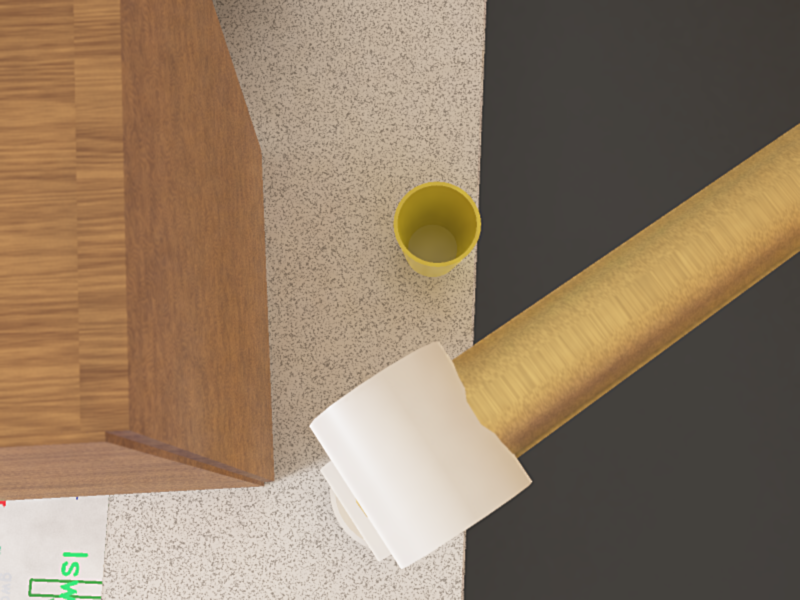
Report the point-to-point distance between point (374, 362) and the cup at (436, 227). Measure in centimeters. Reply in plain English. approx 12.6cm
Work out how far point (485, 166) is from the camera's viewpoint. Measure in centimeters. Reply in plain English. 183.2cm, roughly.
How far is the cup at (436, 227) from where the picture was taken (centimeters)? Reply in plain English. The depth is 111.5cm.
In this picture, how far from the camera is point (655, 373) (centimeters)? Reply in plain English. Estimated at 178.8cm.
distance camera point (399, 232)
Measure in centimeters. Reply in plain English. 103.3cm, roughly.
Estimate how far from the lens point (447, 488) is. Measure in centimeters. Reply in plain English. I'd say 58.6cm.
